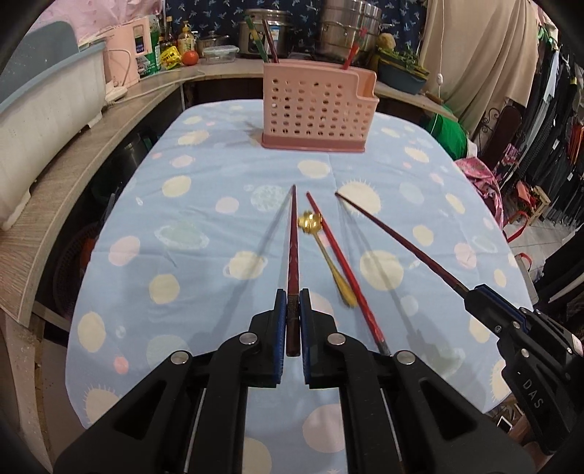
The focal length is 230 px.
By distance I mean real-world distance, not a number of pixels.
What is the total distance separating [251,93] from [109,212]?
65.6cm

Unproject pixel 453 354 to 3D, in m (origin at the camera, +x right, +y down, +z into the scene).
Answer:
(0.178, 0.131, 0.175)

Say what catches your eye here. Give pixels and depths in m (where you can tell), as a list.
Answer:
- gold spoon (330, 261): 0.237 m
- dark red chopstick (292, 241)
- bright red chopstick (345, 271): 0.228 m
- pink perforated utensil holder (314, 105): 0.298 m
- blue planet-print cloth (190, 218): 0.253 m
- tomato (190, 57): 0.652 m

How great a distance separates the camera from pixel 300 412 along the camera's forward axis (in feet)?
0.477

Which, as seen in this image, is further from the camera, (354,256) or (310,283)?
(354,256)

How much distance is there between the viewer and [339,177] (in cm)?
32.3

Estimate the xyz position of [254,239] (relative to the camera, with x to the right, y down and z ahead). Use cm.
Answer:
(-4.2, 0.4, 24.5)

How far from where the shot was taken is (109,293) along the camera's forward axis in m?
0.182

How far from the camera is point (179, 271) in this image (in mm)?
211

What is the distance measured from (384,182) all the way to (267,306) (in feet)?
0.851

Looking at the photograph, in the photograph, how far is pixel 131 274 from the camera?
0.657ft

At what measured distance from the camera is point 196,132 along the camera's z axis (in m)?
0.381

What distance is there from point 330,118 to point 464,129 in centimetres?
131.3

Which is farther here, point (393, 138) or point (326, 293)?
point (393, 138)

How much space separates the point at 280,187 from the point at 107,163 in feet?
1.763

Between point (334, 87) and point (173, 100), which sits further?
point (173, 100)

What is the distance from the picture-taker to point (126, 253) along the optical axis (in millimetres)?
213

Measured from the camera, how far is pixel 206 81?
0.665 m
